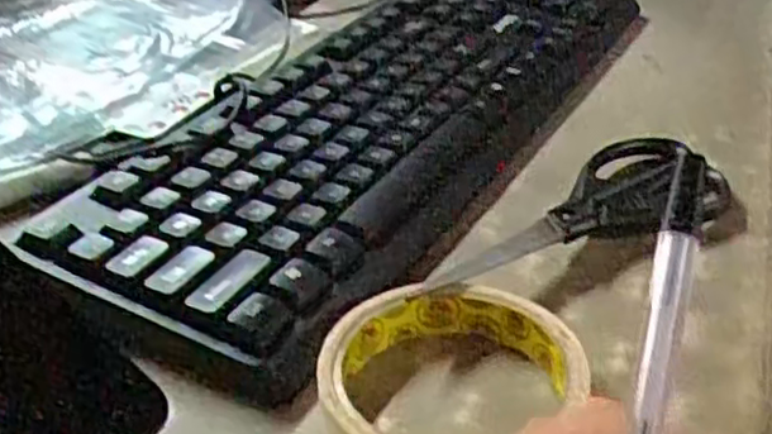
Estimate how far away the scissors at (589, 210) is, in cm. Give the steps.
Opposite edges: (425, 280), (722, 214)
Real size across the view ~ 13.6 cm
Size in pixels = sqrt((722 - 425)**2 + (280 - 214)**2) = 304 px
Focal length ~ 870 px
Distance = focal length * real size / size in pixels = 870 * 13.6 / 304 = 38.9 cm
